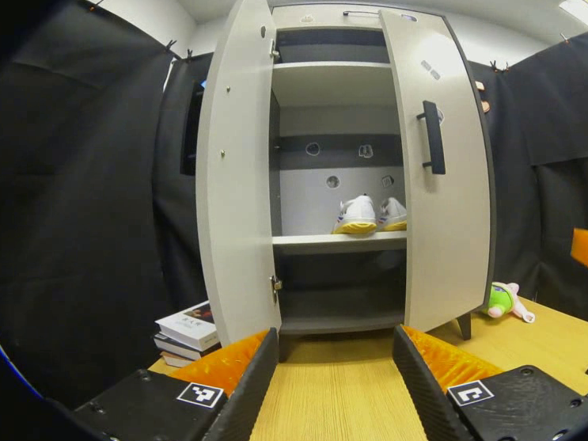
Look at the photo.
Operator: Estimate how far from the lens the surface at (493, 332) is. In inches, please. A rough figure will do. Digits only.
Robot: 17
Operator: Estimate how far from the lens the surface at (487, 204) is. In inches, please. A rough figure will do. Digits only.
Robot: 16
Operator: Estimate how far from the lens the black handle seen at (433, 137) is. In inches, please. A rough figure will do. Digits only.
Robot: 14
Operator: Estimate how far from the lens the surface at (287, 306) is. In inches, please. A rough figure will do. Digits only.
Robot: 23
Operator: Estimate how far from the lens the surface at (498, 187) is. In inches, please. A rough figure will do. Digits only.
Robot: 33
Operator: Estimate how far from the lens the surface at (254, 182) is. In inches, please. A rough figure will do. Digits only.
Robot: 16
